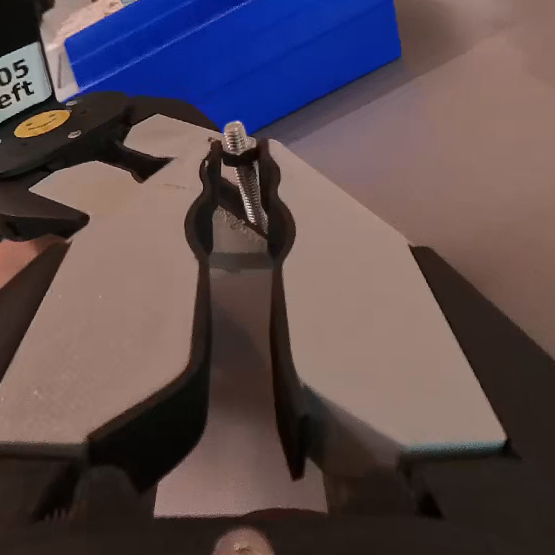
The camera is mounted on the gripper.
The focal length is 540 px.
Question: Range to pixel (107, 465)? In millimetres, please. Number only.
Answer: 67

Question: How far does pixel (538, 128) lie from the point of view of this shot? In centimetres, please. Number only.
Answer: 30.8

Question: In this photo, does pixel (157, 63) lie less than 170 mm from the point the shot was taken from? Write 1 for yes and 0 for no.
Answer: 0

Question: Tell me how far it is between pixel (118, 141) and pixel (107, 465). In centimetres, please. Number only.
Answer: 16.2

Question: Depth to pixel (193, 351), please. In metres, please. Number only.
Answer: 0.077

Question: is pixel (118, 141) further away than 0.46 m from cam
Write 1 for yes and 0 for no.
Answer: 0

